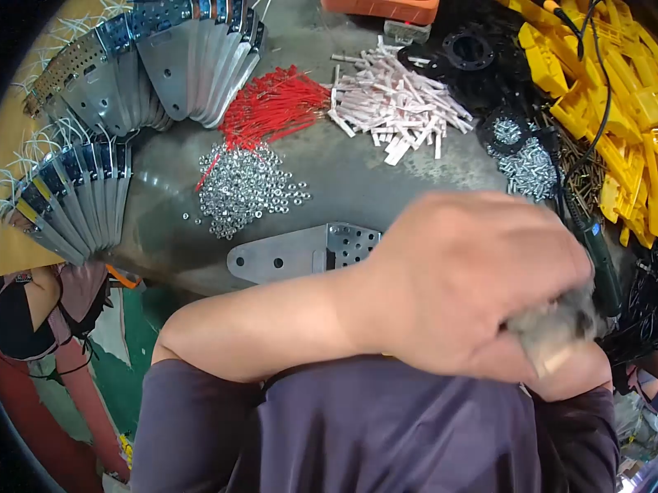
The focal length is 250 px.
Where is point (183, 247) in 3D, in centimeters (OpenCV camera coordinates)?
(-16.7, -0.1, 25.3)

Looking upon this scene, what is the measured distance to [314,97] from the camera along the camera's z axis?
0.224m

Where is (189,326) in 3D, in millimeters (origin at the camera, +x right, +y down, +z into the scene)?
(-119, 65, 182)

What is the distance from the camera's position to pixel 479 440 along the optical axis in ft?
0.377

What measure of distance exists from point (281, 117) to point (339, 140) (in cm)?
6.3

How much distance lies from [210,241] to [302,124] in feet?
0.505

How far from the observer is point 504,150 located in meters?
0.210

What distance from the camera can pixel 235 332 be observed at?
15.8cm

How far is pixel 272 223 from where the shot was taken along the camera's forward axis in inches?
9.59

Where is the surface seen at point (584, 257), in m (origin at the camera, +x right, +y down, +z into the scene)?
(0.089, 0.003, 0.054)

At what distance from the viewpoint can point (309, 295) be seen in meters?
0.142

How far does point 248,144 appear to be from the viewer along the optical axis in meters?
0.235

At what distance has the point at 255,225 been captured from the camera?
24.5 centimetres

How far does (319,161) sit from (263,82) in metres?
0.112

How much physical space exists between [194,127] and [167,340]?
0.231 m

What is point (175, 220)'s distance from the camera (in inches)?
9.89

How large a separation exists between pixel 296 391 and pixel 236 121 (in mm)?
257

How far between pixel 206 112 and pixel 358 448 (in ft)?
1.035
